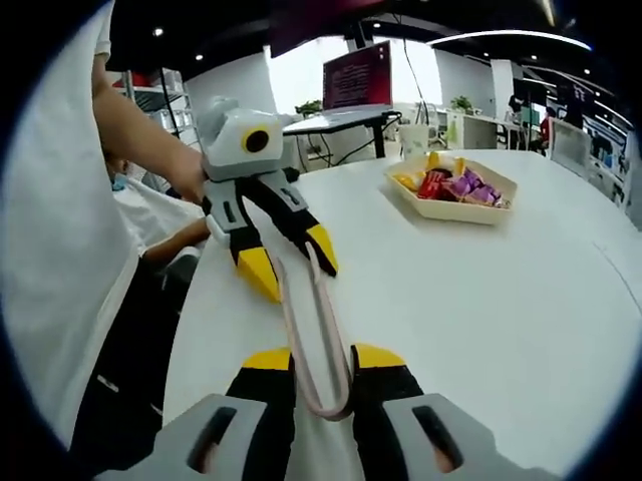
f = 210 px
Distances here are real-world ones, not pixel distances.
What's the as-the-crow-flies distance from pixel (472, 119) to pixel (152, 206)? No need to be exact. About 411 centimetres.
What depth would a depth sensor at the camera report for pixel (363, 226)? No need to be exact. Close to 25 centimetres.
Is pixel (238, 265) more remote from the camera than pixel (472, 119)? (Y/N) N
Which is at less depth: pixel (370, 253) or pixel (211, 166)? Pixel (211, 166) is nearer the lens.
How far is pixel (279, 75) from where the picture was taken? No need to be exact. Roughly 304 centimetres from the viewpoint.
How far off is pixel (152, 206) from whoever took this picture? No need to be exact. I'd estimate 56 centimetres.
